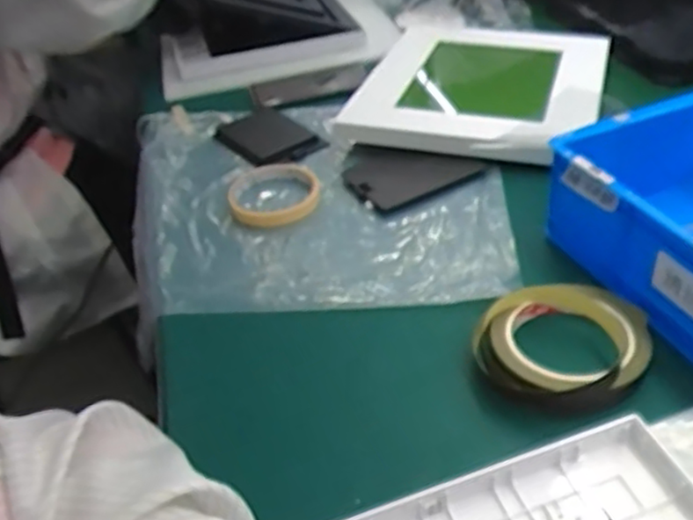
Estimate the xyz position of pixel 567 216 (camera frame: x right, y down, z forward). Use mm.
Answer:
(170, -33, 528)

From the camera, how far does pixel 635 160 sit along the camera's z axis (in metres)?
0.553

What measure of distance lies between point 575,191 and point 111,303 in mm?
784

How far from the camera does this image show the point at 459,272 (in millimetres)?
536

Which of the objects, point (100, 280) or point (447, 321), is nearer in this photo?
point (447, 321)

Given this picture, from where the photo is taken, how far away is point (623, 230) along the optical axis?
480mm

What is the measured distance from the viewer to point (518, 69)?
3.510 feet

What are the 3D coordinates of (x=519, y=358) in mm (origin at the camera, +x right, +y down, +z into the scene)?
(111, 63, 440)

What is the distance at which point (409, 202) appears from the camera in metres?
0.619

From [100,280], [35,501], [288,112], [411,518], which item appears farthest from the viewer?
[100,280]

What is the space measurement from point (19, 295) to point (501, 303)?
0.822 meters

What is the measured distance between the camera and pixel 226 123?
0.812m

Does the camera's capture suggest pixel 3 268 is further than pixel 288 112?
Yes

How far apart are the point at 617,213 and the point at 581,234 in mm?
51

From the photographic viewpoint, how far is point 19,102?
1.065 meters

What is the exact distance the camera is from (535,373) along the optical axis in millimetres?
430

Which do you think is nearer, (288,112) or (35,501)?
(35,501)

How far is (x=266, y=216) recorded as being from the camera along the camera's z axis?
0.626 metres

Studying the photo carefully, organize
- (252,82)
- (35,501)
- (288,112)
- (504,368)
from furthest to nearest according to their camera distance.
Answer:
(252,82) > (288,112) > (504,368) > (35,501)

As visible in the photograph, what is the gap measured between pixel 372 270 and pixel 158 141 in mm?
343

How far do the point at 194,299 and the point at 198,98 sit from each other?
43.3cm

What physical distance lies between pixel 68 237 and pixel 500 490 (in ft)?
2.715

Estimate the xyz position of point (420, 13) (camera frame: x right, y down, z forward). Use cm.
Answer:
(10.3, -34.2, 95.1)
